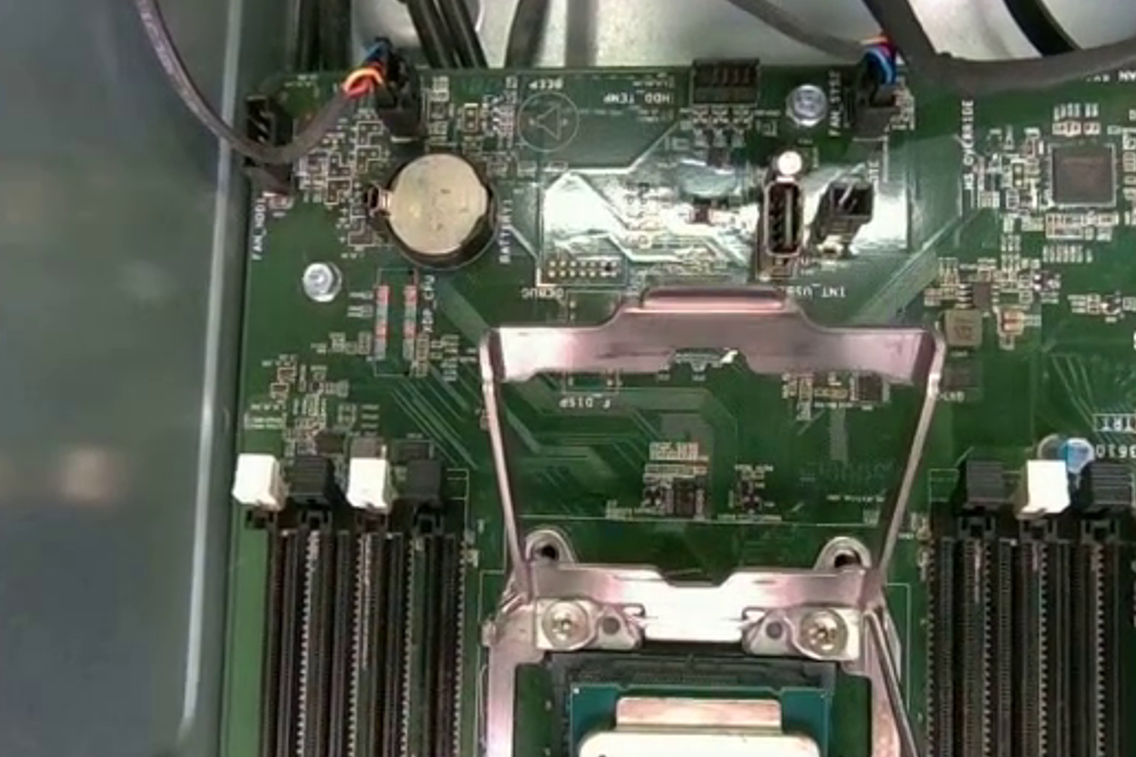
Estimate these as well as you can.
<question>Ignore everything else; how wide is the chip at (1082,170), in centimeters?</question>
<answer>It's about 1.2 centimetres across.</answer>
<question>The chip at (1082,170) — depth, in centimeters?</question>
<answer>Estimated at 16.3 centimetres.</answer>
